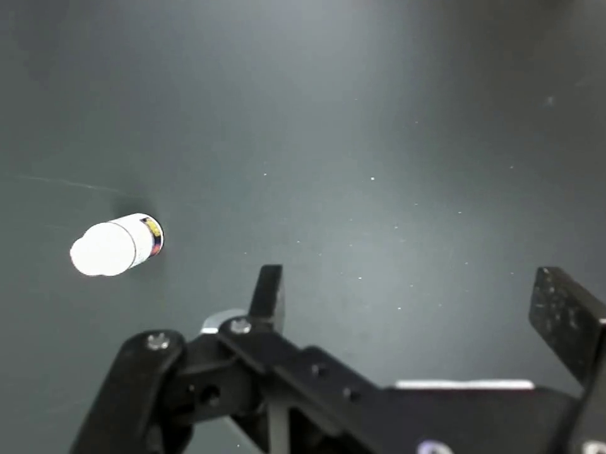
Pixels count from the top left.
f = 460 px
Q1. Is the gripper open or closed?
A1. The gripper is open.

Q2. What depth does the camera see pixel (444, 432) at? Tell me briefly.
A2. Somewhere near 7.4 centimeters.

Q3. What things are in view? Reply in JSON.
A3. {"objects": ["small white bottle", "black gripper", "dark surface"]}

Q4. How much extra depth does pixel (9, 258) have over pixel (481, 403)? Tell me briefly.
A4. Close to 52.2 centimeters.

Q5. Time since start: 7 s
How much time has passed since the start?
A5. 7 seconds have passed since the start.

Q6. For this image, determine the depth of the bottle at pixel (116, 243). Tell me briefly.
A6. The bottle at pixel (116, 243) sits about 49.2 centimeters away.

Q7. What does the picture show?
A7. A black gripper is above a dark, speckled surface with a small white bottle lying on the left.

